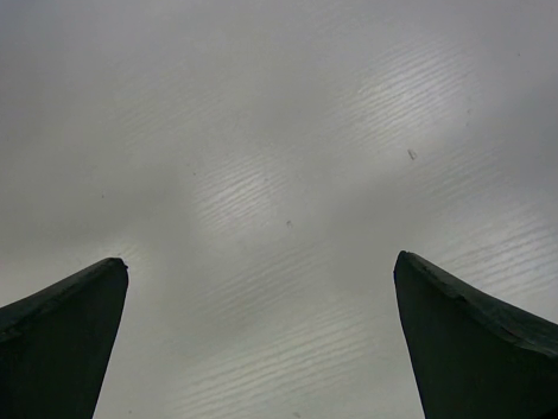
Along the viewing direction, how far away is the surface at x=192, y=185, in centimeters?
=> Roughly 33.1 cm.
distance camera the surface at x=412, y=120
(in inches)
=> Roughly 11.7 in.
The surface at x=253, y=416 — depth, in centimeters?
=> Roughly 33.6 cm.
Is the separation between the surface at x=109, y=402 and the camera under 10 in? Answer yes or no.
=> No.
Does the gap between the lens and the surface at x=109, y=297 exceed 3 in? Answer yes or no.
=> Yes.
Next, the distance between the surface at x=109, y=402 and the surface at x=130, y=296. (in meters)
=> Roughly 0.088 m.
